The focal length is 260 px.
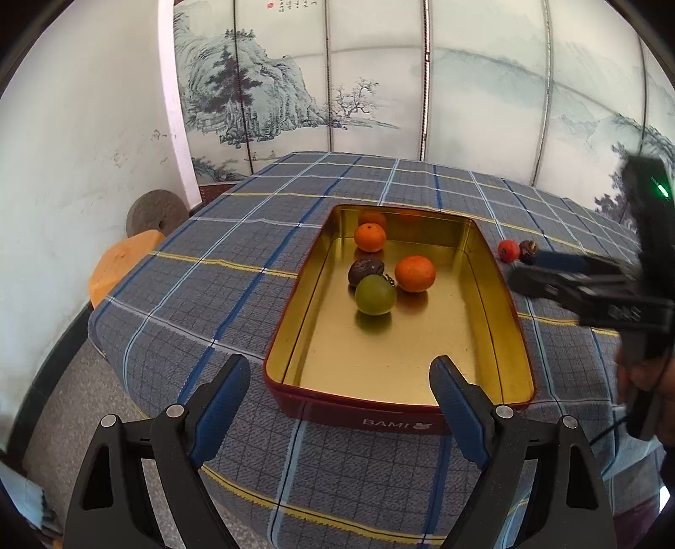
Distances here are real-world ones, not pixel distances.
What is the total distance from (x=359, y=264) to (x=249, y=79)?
4.484 ft

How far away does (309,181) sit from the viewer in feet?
1.683

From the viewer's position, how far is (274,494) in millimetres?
130

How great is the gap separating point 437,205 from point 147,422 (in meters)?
0.472

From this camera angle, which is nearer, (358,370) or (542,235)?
(358,370)

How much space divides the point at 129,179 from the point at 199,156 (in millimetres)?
500

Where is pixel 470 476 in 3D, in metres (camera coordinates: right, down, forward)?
(0.090, 0.130, 0.124)

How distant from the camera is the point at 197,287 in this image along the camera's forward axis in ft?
0.902

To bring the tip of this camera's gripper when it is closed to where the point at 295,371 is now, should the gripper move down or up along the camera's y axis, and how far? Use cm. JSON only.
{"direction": "down", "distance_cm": 3.3}

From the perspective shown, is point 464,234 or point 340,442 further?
point 464,234

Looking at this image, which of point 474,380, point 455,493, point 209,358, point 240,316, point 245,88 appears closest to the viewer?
point 455,493

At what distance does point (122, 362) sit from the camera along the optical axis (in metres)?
0.196

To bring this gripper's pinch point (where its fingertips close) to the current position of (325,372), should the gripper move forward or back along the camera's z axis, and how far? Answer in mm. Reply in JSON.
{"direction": "forward", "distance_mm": 66}

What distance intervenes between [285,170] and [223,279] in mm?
415

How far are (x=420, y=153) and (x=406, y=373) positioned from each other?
3.183 feet

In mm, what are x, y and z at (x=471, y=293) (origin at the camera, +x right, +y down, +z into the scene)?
(144, 8, 254)

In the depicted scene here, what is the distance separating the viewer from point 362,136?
1029 mm

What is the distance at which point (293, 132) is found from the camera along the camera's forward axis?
3.813ft

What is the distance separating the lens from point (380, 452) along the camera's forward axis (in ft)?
0.482

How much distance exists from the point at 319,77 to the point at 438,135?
0.638 m

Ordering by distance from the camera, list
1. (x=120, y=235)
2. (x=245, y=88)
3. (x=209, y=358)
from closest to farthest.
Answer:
(x=209, y=358) < (x=245, y=88) < (x=120, y=235)

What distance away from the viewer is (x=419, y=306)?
0.245m

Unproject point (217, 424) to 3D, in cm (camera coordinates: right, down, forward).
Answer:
(-4.2, 4.8, 7.3)

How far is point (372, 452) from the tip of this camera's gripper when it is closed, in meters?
0.082

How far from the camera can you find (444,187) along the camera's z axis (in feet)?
1.615

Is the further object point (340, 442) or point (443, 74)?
point (443, 74)

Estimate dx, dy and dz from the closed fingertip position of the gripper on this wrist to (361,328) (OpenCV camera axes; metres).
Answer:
(0.020, 0.003, 0.098)
